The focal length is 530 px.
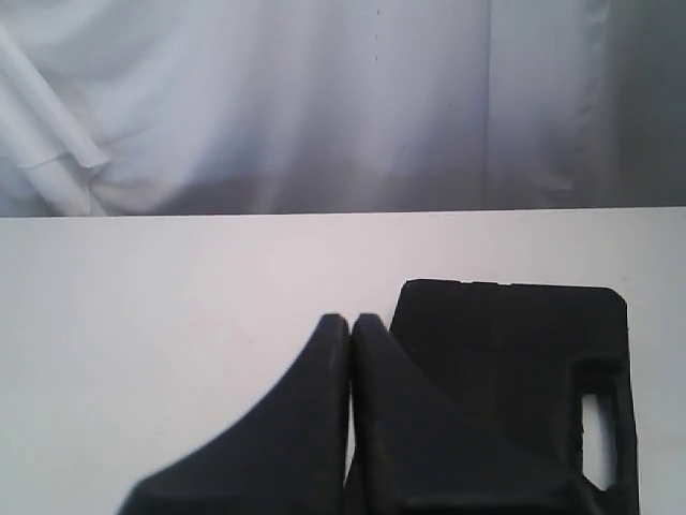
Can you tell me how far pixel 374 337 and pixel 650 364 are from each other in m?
0.493

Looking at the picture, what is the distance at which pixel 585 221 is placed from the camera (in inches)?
25.35

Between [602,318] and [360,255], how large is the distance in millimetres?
305

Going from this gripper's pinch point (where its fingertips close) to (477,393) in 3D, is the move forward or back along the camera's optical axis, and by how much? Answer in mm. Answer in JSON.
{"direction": "forward", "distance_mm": 337}

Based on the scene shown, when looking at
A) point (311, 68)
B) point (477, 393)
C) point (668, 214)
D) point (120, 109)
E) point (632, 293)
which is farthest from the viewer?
point (120, 109)

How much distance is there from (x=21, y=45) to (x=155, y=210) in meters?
0.344

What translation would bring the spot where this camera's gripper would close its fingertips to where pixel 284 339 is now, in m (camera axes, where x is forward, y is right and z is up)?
(0.503, -0.069, -0.089)

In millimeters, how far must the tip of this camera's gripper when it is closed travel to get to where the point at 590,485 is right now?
400

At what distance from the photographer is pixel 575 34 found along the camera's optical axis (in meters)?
0.653

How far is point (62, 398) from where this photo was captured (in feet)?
2.101

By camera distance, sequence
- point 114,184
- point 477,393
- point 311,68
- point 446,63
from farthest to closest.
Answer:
1. point 114,184
2. point 311,68
3. point 446,63
4. point 477,393

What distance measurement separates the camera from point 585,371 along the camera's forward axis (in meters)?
0.457

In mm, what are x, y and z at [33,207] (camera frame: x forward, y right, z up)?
(1022, -590, 54)

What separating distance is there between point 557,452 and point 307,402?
39.6 cm

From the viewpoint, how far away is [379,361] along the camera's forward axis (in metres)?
0.093

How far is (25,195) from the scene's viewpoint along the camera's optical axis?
1.005 meters

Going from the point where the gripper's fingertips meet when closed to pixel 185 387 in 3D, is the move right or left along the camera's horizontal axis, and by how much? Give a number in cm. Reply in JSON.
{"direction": "left", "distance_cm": 18.0}

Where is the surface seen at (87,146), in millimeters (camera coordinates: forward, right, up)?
(934, -446, 156)

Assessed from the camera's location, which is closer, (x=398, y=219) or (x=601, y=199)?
(x=398, y=219)

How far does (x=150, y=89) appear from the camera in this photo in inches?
34.03

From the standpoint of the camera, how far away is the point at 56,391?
65.2 cm

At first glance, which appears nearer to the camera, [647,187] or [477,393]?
[477,393]

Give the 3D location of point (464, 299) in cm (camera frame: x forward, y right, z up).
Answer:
(53.4, 12.4, -6.5)

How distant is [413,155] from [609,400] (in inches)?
18.29

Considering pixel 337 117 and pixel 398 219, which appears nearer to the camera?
pixel 398 219

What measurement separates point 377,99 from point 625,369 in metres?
0.495

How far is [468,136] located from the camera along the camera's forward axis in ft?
2.558
